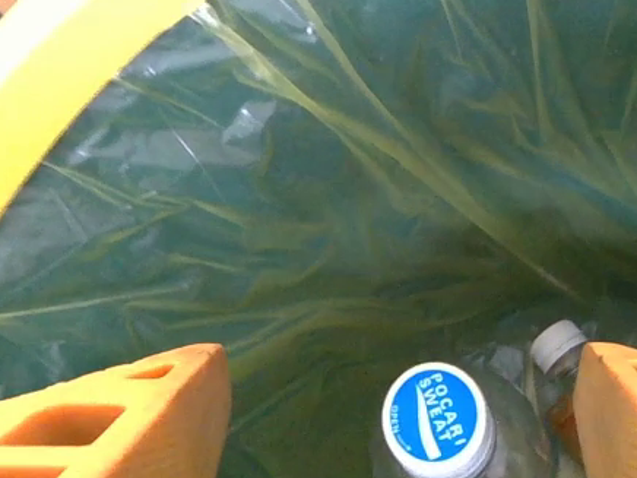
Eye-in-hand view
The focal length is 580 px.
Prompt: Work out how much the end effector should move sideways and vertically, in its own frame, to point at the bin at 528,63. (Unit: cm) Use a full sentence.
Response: The sideways and vertical offset from the gripper's axis to the bin at 528,63 is 3.4 centimetres to the right and 2.5 centimetres up.

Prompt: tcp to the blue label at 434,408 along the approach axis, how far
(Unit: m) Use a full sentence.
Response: Only counting the approach direction, the blue label at 434,408 is forward of the fingertip plane by 0.040 metres.

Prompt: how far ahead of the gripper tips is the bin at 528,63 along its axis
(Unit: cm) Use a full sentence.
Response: The remaining forward travel before the fingers are even with the bin at 528,63 is 8.9 centimetres.

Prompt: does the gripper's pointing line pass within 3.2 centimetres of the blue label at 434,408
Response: No.

